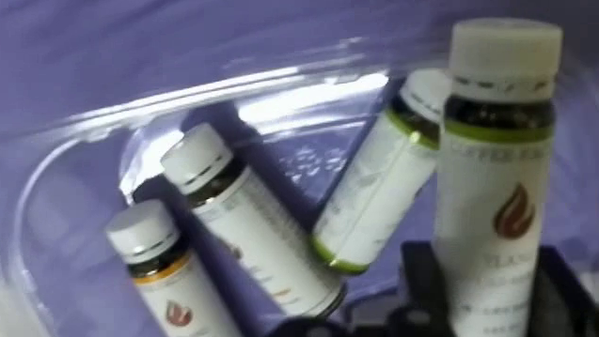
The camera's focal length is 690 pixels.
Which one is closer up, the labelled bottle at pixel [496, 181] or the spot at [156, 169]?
The labelled bottle at pixel [496, 181].

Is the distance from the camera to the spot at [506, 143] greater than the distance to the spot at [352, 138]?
No.

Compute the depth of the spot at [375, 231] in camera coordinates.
22.6 centimeters.

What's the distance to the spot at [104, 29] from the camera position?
23.4 centimeters.

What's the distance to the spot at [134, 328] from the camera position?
28.8 centimeters.

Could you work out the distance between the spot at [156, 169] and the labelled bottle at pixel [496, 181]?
14.4 centimeters.

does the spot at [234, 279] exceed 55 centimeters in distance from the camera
No.

